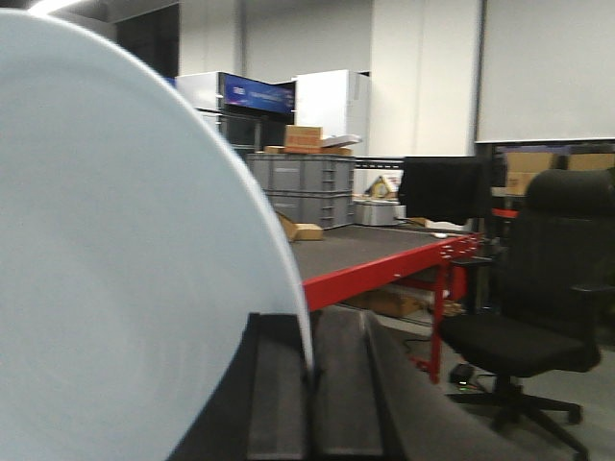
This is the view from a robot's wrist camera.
Q1. How much further from the camera does pixel (557,321) appear to be than the white plate @ (116,241)?
A1. 166.9 centimeters

Q2. Tell me the distance from the viewpoint to pixel (83,359).
A2. 15.2 centimeters

Q3. From where this photo was taken, how far away is pixel (150,128)?
A3. 12.8 centimeters

Q4. What's the camera's distance to pixel (202,255)?
A4. 13.2 centimeters

Q5. does the camera sit more than 20 centimeters from pixel (265,254)
Answer yes or no.
A5. no

Q6. Range to pixel (159,166)?
A6. 13.2 centimeters

Q7. distance camera pixel (98,366)
A7. 15.0 centimeters

